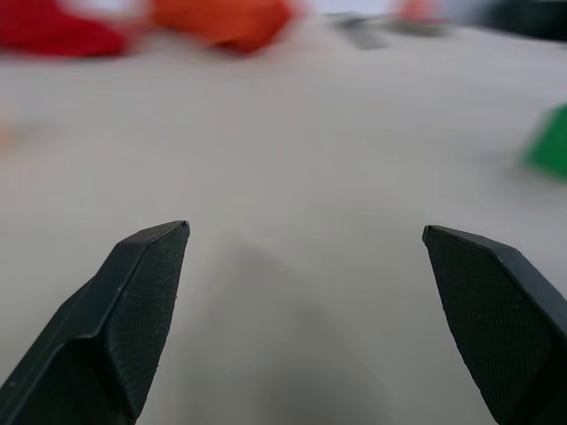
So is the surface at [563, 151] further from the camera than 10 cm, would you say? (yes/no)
yes

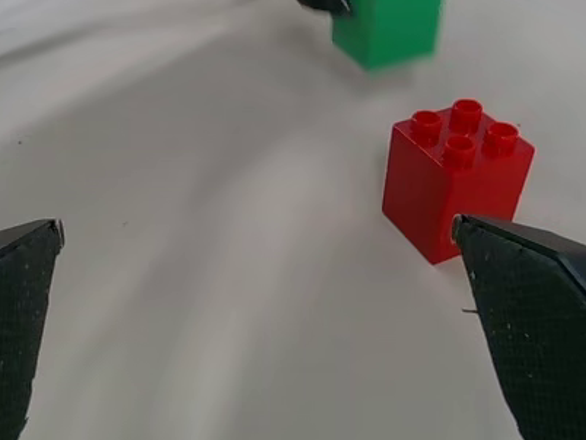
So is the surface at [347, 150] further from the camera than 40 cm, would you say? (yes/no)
no

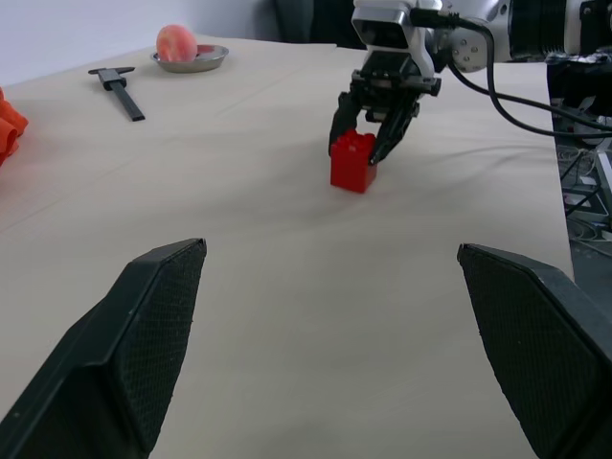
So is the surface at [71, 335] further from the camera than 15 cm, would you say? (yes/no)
no

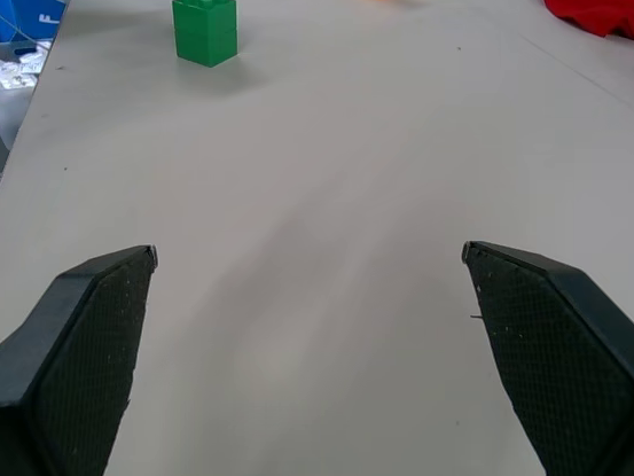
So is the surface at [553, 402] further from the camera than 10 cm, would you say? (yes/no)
no

